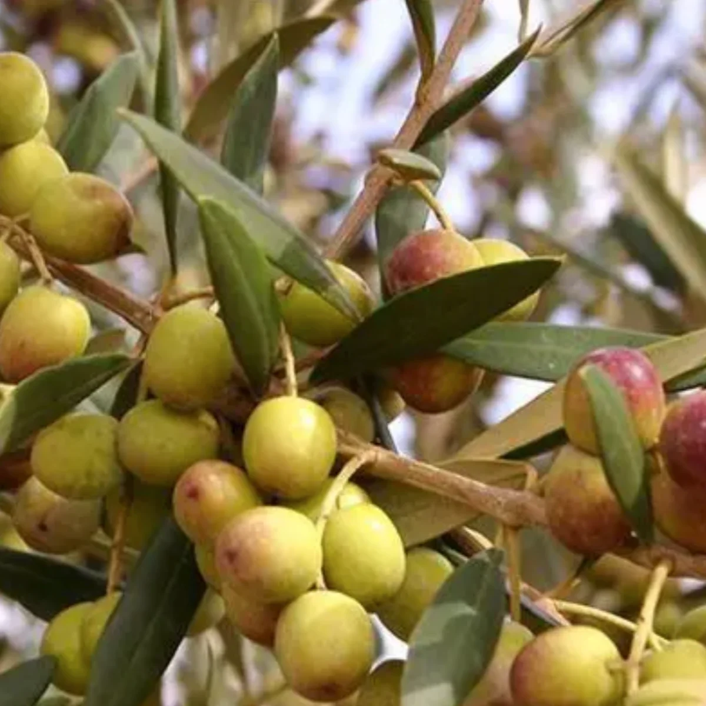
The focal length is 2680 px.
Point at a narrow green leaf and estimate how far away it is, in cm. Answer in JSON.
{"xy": [433, 317], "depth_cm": 50.7}
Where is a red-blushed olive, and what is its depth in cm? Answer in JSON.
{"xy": [324, 645], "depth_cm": 46.5}
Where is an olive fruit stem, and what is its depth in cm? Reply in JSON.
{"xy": [336, 493], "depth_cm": 48.4}
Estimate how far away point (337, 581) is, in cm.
47.8
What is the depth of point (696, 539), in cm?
46.6
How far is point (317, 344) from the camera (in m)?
0.52
